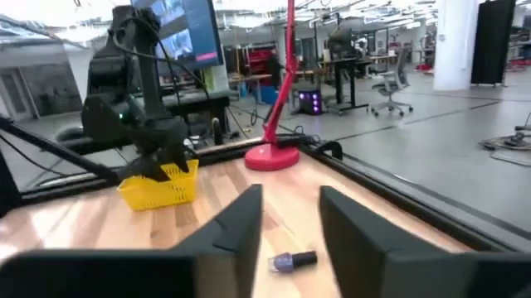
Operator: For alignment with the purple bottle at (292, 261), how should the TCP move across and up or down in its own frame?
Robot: 2.3 centimeters to the right and 19.6 centimeters down.
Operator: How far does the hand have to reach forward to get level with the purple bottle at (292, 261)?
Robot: 17.4 centimeters.
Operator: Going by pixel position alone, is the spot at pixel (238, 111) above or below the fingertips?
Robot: Above.
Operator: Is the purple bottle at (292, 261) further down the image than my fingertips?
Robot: Yes.
